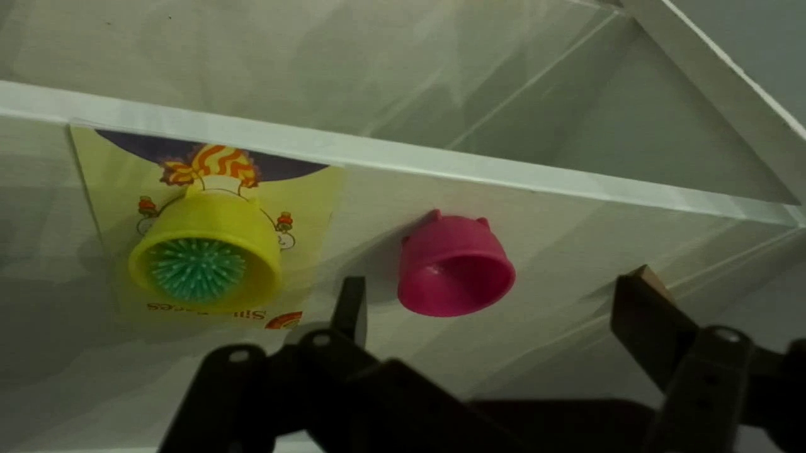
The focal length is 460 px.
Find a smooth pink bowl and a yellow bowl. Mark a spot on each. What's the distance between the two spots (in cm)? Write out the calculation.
Smooth pink bowl: pixel (457, 271), depth ≈ 24.3 cm
Yellow bowl: pixel (211, 214), depth ≈ 18.4 cm
Gap across the image ≈ 10.8 cm
Depth gap = 24.3 - 18.4 = 5.9 cm
Distance = sqrt(gap across the image^2 + depth gap^2) = sqrt(10.8^2 + 5.9^2) = 12.3 cm
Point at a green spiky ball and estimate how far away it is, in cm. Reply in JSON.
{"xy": [197, 265], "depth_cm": 19.1}
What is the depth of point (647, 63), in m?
0.465
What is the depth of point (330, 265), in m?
0.255
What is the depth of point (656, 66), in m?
0.452
